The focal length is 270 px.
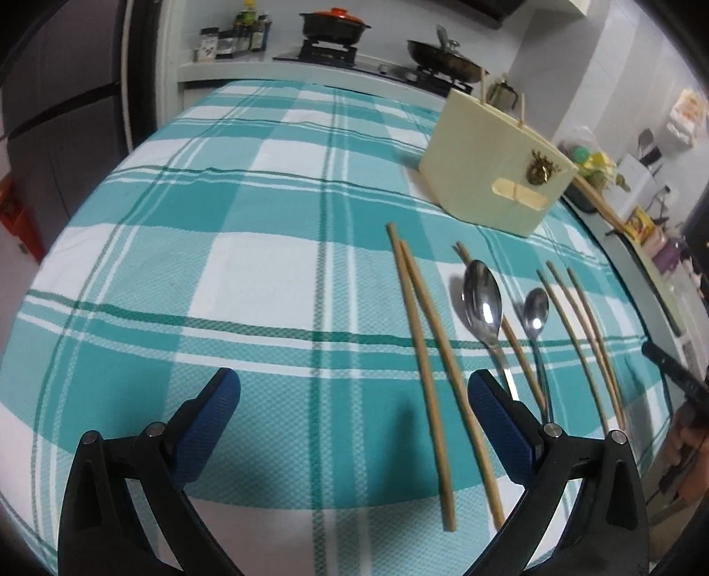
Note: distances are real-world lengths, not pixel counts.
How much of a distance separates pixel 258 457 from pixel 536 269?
32.1cm

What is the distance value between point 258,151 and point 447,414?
31.0 cm

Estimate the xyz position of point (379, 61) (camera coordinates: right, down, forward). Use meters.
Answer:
(0.117, -1.015, 0.873)

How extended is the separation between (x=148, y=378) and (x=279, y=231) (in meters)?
0.14

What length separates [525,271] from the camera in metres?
0.26

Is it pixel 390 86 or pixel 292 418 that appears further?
pixel 390 86

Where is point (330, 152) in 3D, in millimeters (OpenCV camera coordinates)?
(-27, -171, 300)

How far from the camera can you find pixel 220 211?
19.7cm

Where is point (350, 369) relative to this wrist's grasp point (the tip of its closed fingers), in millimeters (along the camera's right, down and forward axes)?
(-1, 7, 16)

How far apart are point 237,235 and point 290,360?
104 millimetres

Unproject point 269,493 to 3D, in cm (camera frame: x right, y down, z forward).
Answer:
(-3.8, 9.1, 9.6)

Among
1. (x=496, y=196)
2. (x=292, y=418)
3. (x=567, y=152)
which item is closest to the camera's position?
(x=292, y=418)

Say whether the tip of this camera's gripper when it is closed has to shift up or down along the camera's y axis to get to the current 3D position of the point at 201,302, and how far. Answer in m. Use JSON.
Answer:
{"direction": "up", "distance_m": 0.029}

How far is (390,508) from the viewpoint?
10.3 centimetres

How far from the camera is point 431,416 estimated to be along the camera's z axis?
139mm

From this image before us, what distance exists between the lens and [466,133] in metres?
0.23

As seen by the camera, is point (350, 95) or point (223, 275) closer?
point (223, 275)

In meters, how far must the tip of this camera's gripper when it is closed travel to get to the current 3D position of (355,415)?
0.03

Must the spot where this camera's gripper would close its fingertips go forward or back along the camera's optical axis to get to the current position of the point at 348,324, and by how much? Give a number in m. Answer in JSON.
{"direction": "forward", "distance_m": 0.034}

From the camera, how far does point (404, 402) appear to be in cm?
14.2

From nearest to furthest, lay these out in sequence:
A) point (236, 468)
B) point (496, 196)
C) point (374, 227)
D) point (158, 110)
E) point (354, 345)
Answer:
1. point (236, 468)
2. point (354, 345)
3. point (374, 227)
4. point (496, 196)
5. point (158, 110)

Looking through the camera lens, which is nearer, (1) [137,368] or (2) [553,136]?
(1) [137,368]

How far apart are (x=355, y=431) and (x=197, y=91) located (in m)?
0.83

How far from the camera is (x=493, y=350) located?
7.01 inches

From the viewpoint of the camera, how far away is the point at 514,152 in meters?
0.20

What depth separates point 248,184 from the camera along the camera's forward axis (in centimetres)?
22.6

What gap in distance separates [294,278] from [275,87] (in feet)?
1.87
